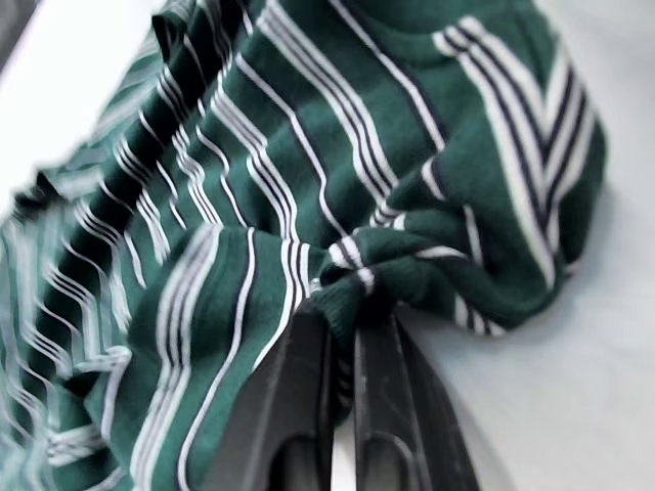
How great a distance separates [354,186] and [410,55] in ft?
0.138

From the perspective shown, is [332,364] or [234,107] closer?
[332,364]

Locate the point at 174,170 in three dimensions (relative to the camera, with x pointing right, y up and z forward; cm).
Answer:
(-8.4, 5.0, 16.3)

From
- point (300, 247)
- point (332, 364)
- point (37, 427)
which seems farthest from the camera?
point (37, 427)

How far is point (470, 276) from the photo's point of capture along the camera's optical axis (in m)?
0.073

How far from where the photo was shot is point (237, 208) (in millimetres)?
128

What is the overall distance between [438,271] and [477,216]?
0.056 ft

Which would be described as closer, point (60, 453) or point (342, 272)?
point (342, 272)

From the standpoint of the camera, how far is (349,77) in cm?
10.7

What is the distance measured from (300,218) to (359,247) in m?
0.042

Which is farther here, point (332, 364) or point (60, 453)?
point (60, 453)

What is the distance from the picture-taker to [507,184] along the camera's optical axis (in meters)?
0.075

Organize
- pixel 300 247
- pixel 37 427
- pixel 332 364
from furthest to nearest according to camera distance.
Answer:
pixel 37 427
pixel 300 247
pixel 332 364

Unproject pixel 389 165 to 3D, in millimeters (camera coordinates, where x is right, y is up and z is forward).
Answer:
(17, 30, 93)

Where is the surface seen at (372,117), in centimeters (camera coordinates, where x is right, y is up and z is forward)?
(1.2, 4.7, 9.9)

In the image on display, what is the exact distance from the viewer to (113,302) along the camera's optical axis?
0.573 feet

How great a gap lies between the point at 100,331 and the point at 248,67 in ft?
0.516

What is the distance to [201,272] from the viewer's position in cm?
12.1

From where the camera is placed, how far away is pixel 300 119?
118 mm

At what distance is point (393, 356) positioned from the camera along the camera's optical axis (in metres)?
0.064

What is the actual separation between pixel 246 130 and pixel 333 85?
1.71 inches

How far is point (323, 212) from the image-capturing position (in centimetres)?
10.6
